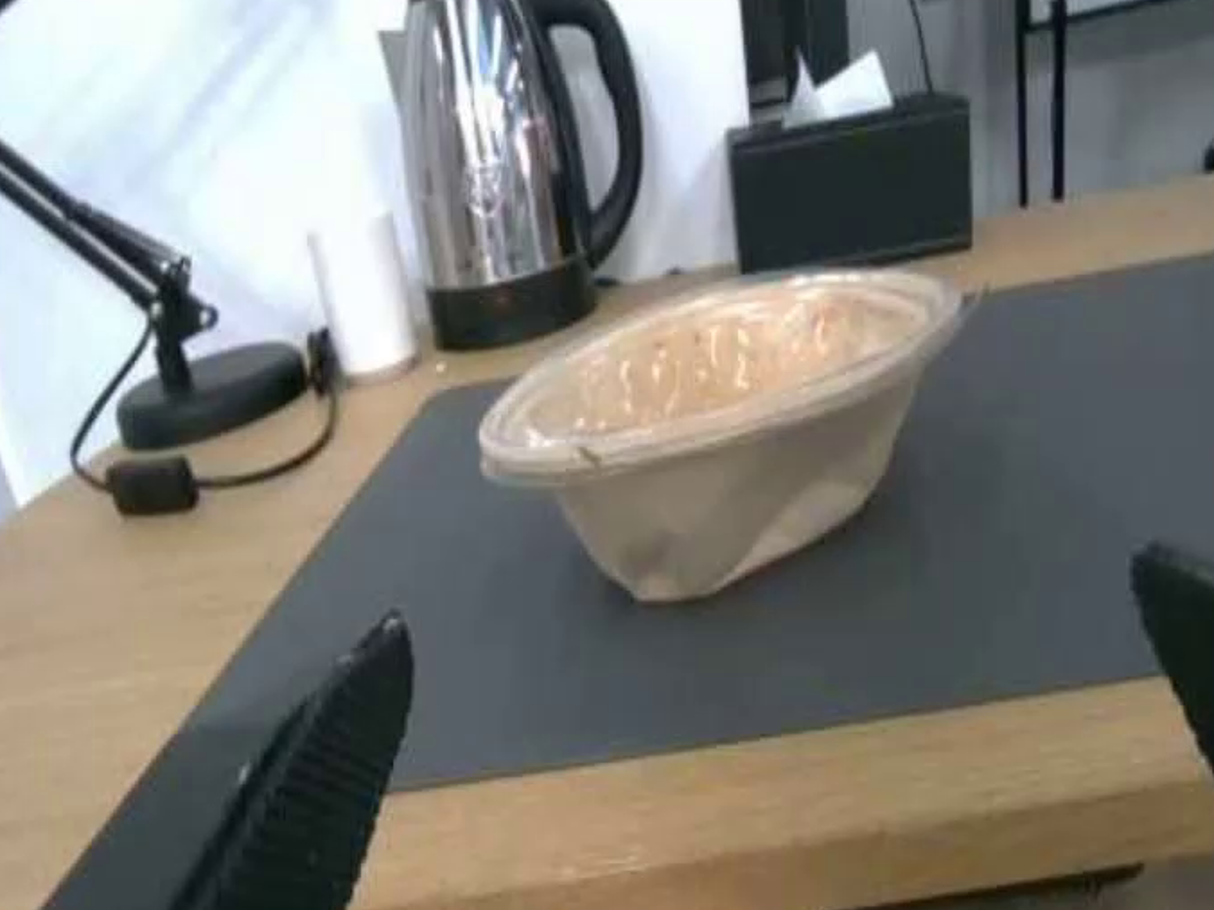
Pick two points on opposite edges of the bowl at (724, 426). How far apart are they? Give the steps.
True size: about 16.9 cm
Opposite edges: (562, 508), (959, 309)
Size in the image = sqrt((959 - 562)^2 + (508 - 309)^2) = 444 px
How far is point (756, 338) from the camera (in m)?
0.43
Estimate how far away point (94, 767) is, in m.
0.33
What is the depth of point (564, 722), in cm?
30.6
